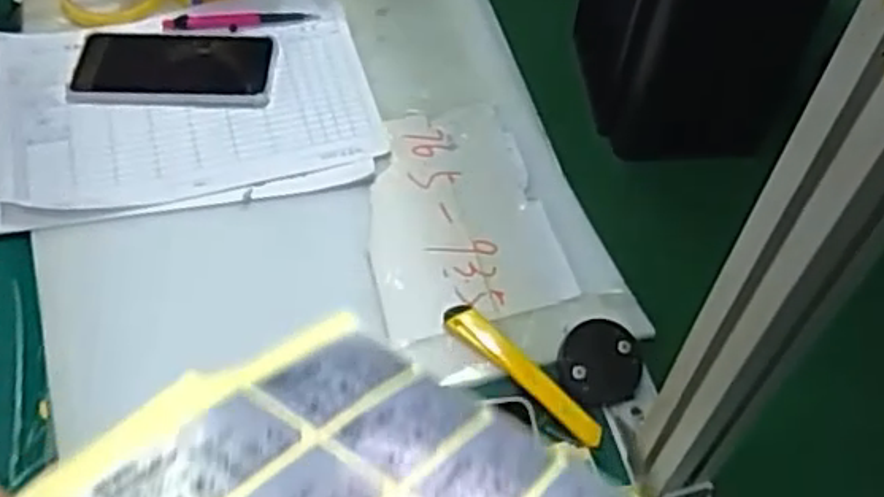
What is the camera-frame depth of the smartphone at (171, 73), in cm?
79.0
